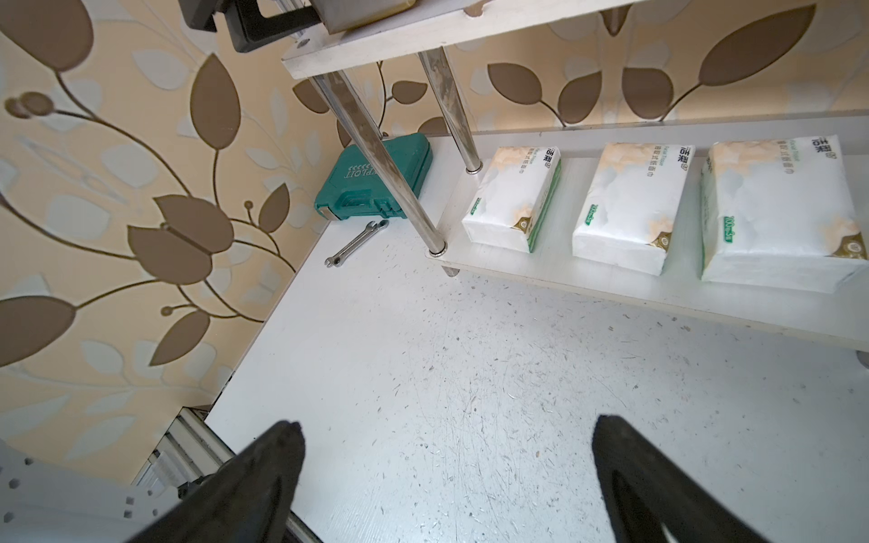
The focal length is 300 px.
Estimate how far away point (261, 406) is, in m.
0.530
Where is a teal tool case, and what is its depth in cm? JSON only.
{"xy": [354, 193], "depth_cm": 63.8}
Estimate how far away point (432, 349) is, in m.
0.459
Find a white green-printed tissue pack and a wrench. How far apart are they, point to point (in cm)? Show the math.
White green-printed tissue pack: pixel (502, 221), depth ~ 37.0 cm
Wrench: pixel (372, 227), depth ~ 63.8 cm
Gap across the image ~ 21.9 cm
Depth gap = 63.8 - 37.0 = 26.8 cm
Total distance = sqrt(gap across the image**2 + depth gap**2) = sqrt(21.9**2 + 26.8**2) = 34.6 cm
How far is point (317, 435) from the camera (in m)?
0.461
